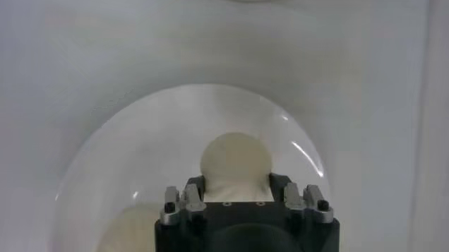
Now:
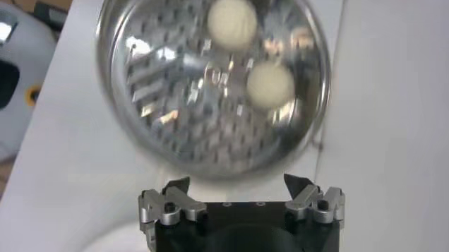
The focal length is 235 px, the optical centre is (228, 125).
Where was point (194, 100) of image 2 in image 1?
out of view
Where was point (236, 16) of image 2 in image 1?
out of view
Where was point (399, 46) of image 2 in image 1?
out of view
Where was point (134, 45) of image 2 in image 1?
out of view
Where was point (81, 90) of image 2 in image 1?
out of view
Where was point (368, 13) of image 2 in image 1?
out of view
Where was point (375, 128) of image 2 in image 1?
out of view
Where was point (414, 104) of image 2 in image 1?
out of view
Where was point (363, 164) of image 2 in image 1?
out of view
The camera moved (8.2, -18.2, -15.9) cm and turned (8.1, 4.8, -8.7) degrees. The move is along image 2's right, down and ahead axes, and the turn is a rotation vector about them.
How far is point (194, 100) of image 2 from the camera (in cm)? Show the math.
Same point in image 1: out of view, so can't triangulate
Estimated depth ≈ 33.0 cm
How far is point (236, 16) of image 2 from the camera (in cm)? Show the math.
Same point in image 1: out of view, so can't triangulate
Estimated depth ≈ 30.0 cm
